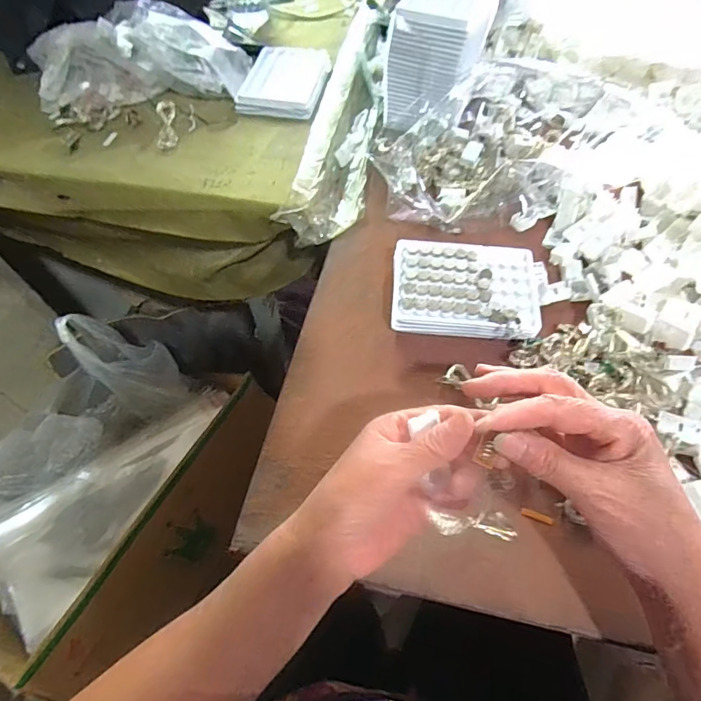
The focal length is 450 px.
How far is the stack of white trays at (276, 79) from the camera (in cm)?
57.0
